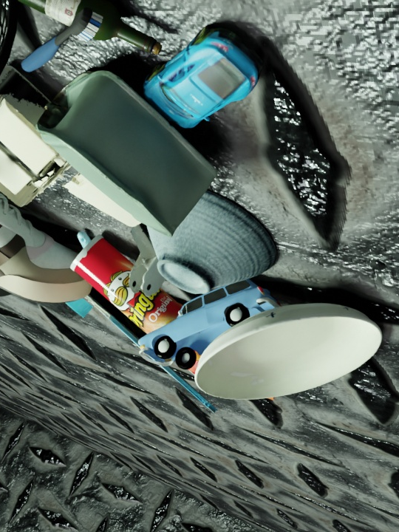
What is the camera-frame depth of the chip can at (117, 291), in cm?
76.5
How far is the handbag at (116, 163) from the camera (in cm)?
51.6
